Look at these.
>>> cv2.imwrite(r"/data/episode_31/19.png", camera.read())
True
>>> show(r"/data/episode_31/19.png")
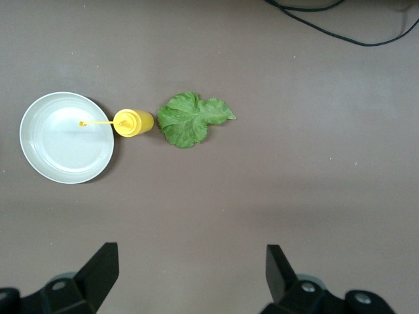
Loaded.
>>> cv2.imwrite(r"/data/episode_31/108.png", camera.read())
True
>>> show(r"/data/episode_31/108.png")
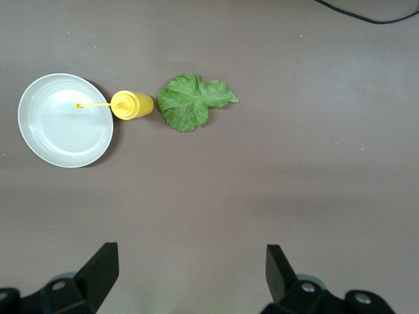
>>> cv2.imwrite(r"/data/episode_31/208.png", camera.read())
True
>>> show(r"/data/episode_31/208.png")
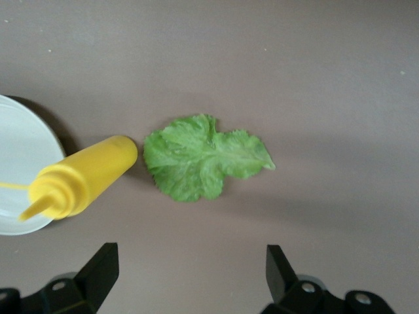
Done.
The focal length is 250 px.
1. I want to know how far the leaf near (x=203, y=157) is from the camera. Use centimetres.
32.4 cm
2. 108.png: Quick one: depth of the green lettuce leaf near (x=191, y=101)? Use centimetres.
54.1 cm
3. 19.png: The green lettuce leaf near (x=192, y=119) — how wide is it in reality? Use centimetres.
14.3 cm
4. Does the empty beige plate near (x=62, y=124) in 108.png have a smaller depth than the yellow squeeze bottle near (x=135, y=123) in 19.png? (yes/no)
no
